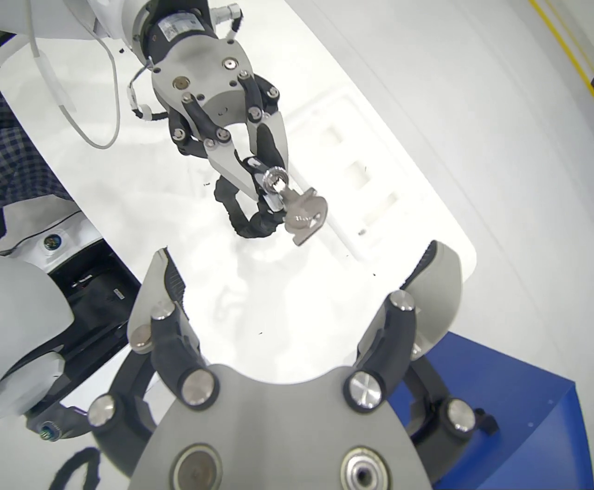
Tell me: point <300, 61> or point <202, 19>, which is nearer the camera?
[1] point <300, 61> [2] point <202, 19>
2
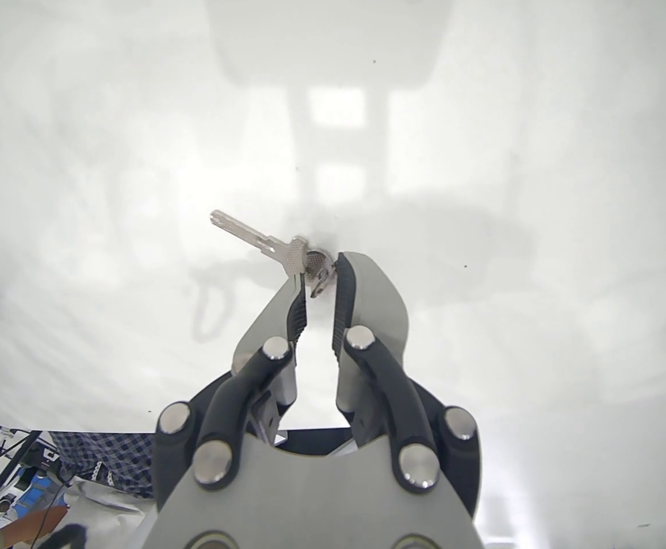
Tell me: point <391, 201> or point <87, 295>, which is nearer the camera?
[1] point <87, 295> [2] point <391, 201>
2
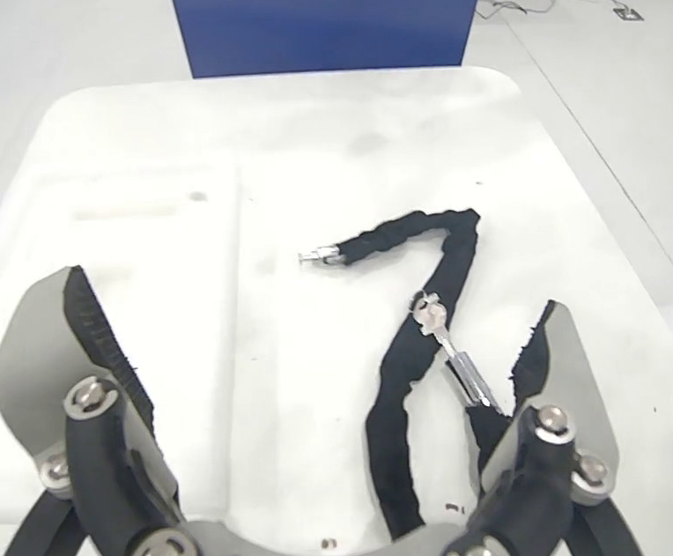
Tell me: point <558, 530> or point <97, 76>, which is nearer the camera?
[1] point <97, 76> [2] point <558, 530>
2
